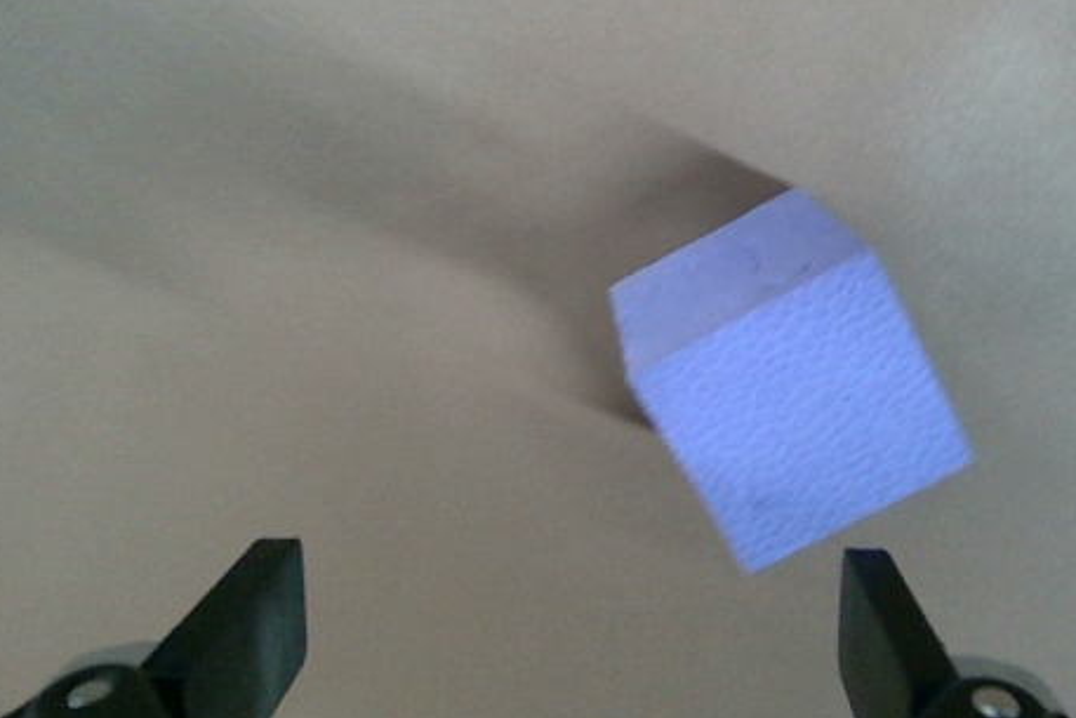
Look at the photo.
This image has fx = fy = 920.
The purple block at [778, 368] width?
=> 6.0 cm
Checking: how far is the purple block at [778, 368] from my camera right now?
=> 20.1 cm
